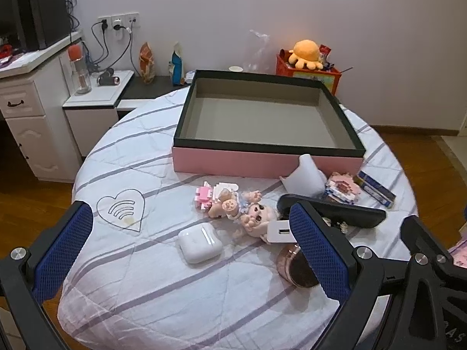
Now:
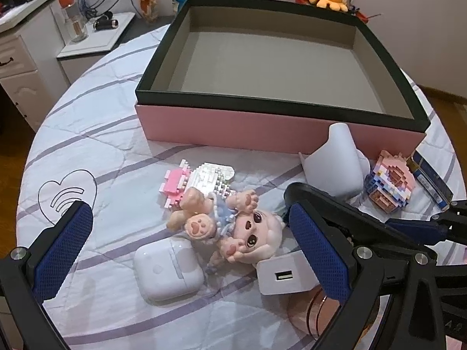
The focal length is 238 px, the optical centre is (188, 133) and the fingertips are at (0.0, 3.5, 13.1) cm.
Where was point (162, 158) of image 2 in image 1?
[187, 182]
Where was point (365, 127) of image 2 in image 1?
[322, 157]
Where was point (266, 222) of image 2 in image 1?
[266, 209]
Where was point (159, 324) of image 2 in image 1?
[197, 278]
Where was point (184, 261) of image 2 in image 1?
[212, 236]
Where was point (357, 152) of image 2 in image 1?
[319, 172]
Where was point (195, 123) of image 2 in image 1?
[210, 158]
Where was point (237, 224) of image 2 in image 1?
[250, 208]
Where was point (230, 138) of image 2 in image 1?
[233, 168]
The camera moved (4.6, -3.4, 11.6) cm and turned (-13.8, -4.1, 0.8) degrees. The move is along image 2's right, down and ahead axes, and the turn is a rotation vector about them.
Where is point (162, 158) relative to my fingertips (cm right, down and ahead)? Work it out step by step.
Same point in image 1: (187, 182)
Lens distortion: small
Without the rotation = (187, 182) rotated by (13.8, 4.1, -0.8) degrees = (204, 124)
Disparity in x = 204 - 162 = 42 px
Pixels from centre = 204 - 188 = 16 px
Depth = (focal length * move right - pixels from centre * move ahead) / disparity = (238 * 4.6 - 16 * 11.6) / 42 = (1094.8 - 185.6) / 42 = 909.2 / 42 = 21.6 cm
Right of the camera = (x - centre x) * depth / focal length = (162 - 188) * 21.6 / 238 = -2.4 cm
Down from the camera = (y - centre y) * depth / focal length = (158 - 133) * 21.6 / 238 = 2.3 cm
Offset = (right, down, depth) - fingertips = (-2.4, 2.3, 21.6) - (0.0, 3.5, 13.1) = (-2.4, -1.2, 8.5) cm
Would closing now pinch that exact spot? no
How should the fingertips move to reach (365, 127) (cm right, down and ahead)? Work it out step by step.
Same point in image 1: (322, 157)
Lens distortion: too large to triangulate
Depth ≈ 15.8 cm
Right of the camera ≈ 14.7 cm
Down from the camera ≈ -0.5 cm
Offset = (right, down, depth) - fingertips = (14.7, -0.5, 15.8) - (0.0, 3.5, 13.1) = (14.7, -4.0, 2.7) cm
Would closing now pinch that exact spot? no
